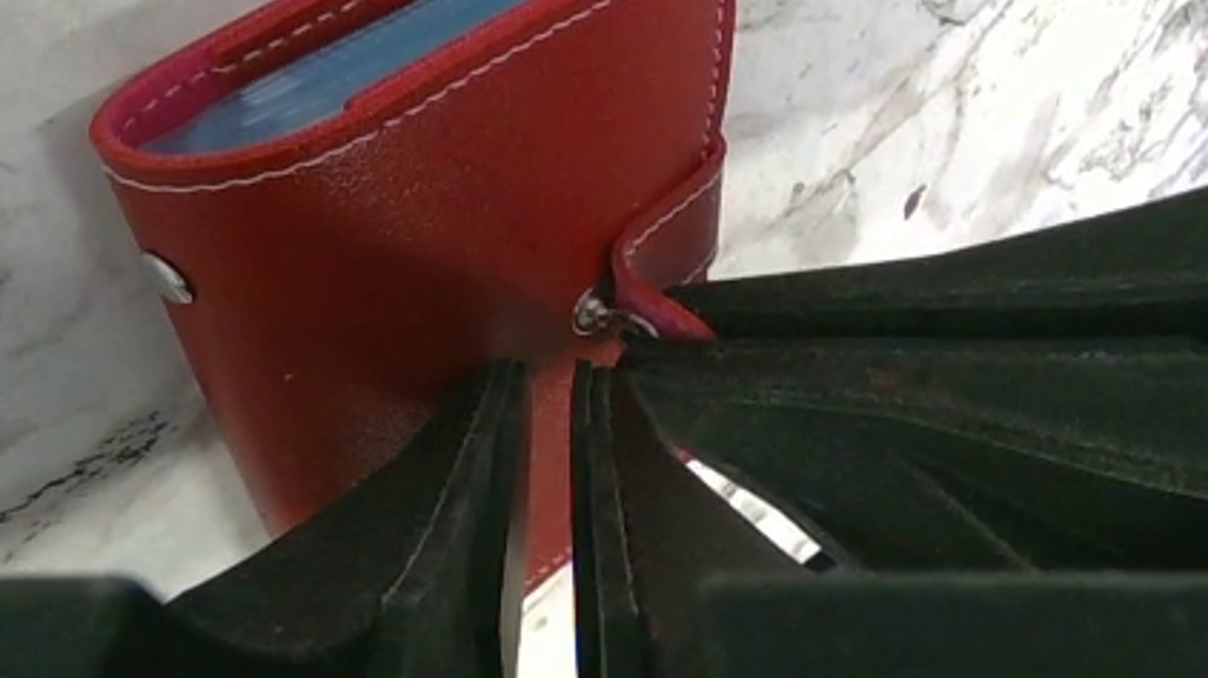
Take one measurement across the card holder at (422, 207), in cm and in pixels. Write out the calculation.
Real span ≈ 7.5 cm
Edge pixels: (204, 391), (724, 131)
Span in the image = √((724 - 204)² + (391 - 131)²) = 581 px
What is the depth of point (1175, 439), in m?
0.110
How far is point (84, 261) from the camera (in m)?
0.117
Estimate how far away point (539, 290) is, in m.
0.143
